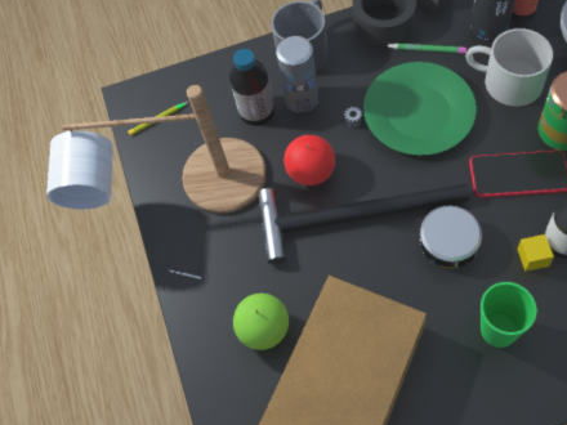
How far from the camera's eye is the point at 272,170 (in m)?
1.173

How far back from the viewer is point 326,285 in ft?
3.345

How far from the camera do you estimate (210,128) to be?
40.91 inches

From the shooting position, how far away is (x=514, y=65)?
3.959 ft

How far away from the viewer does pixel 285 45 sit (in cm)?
110.9

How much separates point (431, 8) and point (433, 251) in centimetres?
46.4

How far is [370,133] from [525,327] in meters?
0.390

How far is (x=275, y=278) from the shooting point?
3.589 ft

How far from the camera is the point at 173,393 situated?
5.769 feet

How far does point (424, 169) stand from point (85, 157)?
1.599 feet

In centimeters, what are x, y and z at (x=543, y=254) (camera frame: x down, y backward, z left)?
(5.7, -102.9, -35.3)

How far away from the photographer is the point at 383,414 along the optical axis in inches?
36.95

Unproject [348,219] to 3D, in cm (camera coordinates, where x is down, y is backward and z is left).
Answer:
(1.0, -110.5, -9.4)

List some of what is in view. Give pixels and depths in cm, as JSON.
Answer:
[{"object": "bottle", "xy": [251, 89], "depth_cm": 112.5}, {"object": "pen", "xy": [428, 48], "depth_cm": 123.4}]
